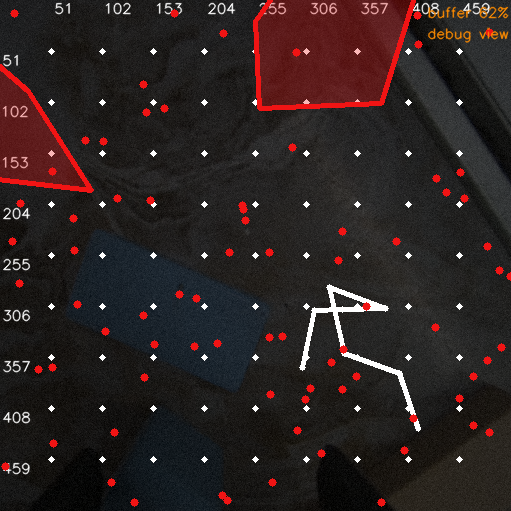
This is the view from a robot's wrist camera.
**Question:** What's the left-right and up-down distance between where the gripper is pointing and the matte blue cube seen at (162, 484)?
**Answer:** Left 0.013 m, then down 0.003 m.

